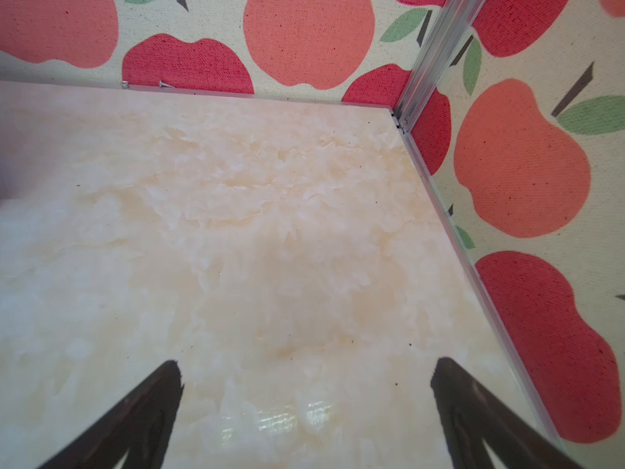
**Question:** Need depth of the surface at (23, 369) from the camera. Report lengths in inches. Just the number.
**Answer:** 7.1

**Question:** What depth does the camera see the surface at (296, 40) at? Report lengths in inches. Just the number.
**Answer:** 14.5

**Question:** What's the range from the camera to the surface at (123, 170)? Report lengths in inches. Just the number.
**Answer:** 10.8

**Question:** Camera distance of the surface at (400, 384)? Report lengths in inches. Just the number.
**Answer:** 9.1

